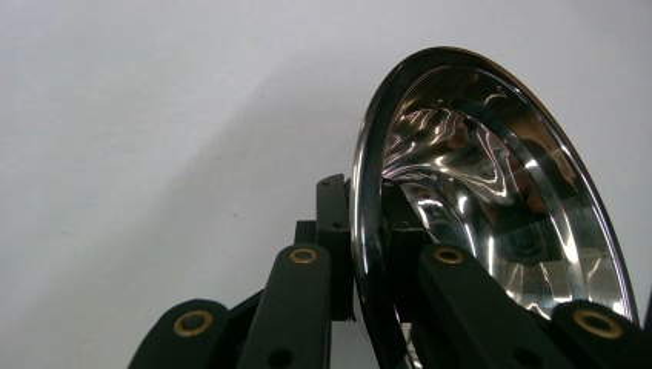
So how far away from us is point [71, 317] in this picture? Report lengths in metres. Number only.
0.112
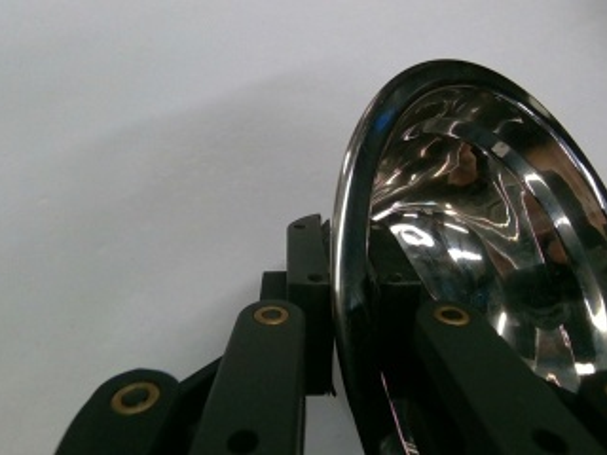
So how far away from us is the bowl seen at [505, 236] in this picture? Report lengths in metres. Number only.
0.167
